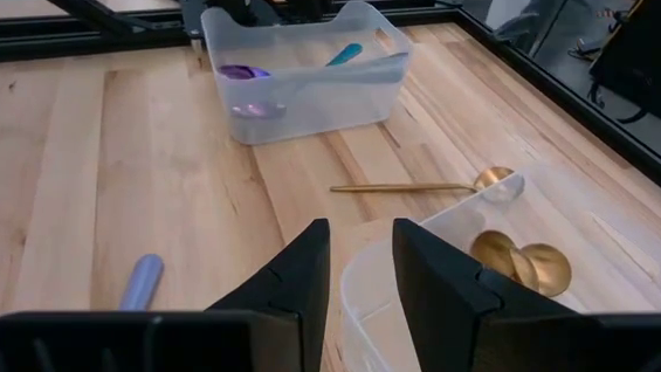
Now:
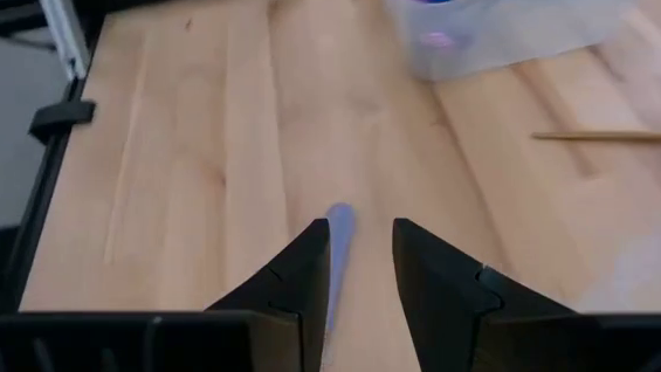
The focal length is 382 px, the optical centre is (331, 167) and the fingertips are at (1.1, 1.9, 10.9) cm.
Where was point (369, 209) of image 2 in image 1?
[178, 259]
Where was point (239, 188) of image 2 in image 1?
[40, 246]
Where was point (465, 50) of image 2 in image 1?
[279, 121]
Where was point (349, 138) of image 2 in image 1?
[168, 194]
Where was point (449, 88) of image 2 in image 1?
[265, 150]
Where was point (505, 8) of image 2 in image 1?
[314, 90]
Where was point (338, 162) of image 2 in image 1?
[154, 216]
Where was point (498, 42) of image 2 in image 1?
[307, 115]
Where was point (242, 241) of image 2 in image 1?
[34, 300]
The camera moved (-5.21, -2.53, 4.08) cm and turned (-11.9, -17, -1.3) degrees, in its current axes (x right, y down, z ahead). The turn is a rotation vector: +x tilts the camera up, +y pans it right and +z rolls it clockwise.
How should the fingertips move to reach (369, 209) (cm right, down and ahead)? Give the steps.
Match in image 1: (178, 259)
Lens distortion: small
With the camera's turn undone = (178, 259) rotated by (11.9, 17, 1.3) degrees = (300, 172)
Disparity in x = 300 − 369 = -69 px
Pixels from centre = 300 − 331 = -31 px
Depth = (focal length × move right − pixels from centre × move ahead) / disparity = (382 × (-5.21) − (-31) × 4.08) / (-69) = (-1990.22 − (-126.48)) / (-69) = -1863.74 / (-69) = 27.0 cm
Right of the camera = (x − centre x) × depth / focal length = (369 − 331) × 27.0 / 382 = 2.7 cm
Down from the camera = (y − centre y) × depth / focal length = (209 − 167) × 27.0 / 382 = 3.0 cm
Offset = (right, down, depth) − fingertips = (2.7, 3.0, 27.0) − (1.1, 1.9, 10.9) = (1.6, 1.1, 16.1) cm
Between the fingers? no
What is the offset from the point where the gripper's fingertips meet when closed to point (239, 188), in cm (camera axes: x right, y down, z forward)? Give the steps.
Match in image 1: (40, 246)
Lens distortion: small
With the camera's turn undone = (40, 246) rotated by (11.9, 17, 1.3) degrees = (192, 155)
Disparity in x = 192 − 239 = -47 px
Pixels from centre = 192 − 331 = -139 px
Depth = (focal length × move right − pixels from centre × move ahead) / disparity = (382 × (-5.21) − (-139) × 4.08) / (-47) = (-1990.22 − (-567.12)) / (-47) = -1423.1 / (-47) = 30.3 cm
Right of the camera = (x − centre x) × depth / focal length = (239 − 331) × 30.3 / 382 = -7.3 cm
Down from the camera = (y − centre y) × depth / focal length = (188 − 167) × 30.3 / 382 = 1.7 cm
Offset = (right, down, depth) − fingertips = (-7.3, 1.7, 30.3) − (1.1, 1.9, 10.9) = (-8.4, -0.2, 19.4) cm
Between the fingers? no
